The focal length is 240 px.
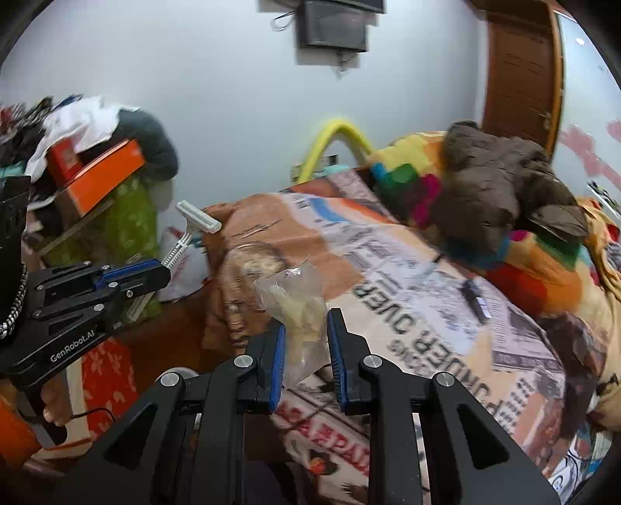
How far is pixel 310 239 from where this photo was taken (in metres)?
0.475

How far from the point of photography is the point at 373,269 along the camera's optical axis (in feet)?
1.417

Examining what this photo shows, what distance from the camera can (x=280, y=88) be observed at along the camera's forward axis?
969 millimetres

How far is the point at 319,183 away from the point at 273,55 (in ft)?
2.549

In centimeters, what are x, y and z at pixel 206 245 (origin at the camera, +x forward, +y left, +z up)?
(59.2, 25.4, 3.1)

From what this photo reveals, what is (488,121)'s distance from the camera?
1717 mm

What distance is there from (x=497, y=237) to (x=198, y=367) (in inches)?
38.07

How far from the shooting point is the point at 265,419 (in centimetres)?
62.4

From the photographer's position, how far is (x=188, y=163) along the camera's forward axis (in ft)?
3.243

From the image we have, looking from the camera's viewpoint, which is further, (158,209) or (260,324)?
(158,209)

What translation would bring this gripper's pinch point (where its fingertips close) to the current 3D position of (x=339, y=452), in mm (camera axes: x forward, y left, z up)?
(124, -51, -240)

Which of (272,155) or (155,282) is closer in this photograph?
(155,282)

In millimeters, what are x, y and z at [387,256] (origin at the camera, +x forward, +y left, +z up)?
(457, -169, 3)

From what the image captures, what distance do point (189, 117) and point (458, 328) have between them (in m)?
1.194

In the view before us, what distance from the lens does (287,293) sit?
0.434 feet

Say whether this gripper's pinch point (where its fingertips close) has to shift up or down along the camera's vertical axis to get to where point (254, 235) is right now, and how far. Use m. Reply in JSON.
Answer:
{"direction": "up", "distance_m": 0.079}

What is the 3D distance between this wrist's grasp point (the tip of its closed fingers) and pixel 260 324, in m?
0.296

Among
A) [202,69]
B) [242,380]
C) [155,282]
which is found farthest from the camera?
[202,69]

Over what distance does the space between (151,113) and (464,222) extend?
46.40 inches

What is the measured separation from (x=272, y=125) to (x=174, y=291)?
36.66 inches

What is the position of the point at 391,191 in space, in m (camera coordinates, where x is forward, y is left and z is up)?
(0.712, -0.281, 0.212)

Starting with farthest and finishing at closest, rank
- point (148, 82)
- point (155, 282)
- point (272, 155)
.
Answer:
point (272, 155) → point (148, 82) → point (155, 282)

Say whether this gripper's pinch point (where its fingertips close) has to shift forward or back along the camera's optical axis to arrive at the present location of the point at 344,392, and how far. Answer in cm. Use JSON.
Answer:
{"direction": "back", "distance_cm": 6.3}

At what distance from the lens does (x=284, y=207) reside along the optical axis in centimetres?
53.4

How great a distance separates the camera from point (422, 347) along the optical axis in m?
0.306

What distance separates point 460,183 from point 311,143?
1.022m

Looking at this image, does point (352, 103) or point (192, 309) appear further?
point (352, 103)
